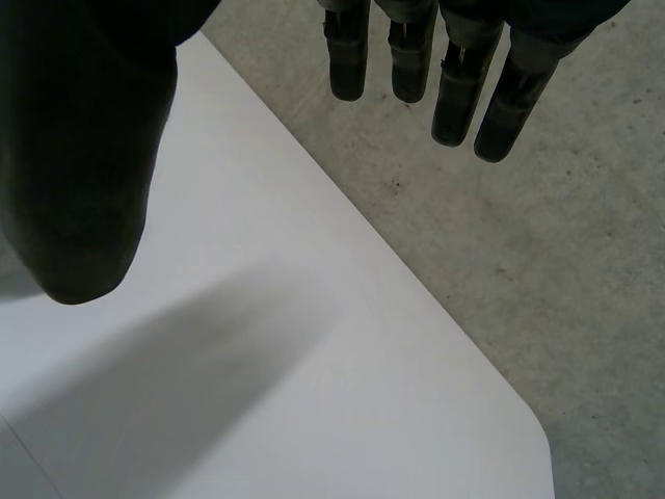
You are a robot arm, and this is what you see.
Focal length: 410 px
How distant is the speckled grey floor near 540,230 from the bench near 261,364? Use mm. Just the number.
443
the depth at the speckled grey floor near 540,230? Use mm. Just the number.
574
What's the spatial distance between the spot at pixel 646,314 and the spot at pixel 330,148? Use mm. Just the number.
510
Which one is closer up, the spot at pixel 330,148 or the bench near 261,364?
bench near 261,364
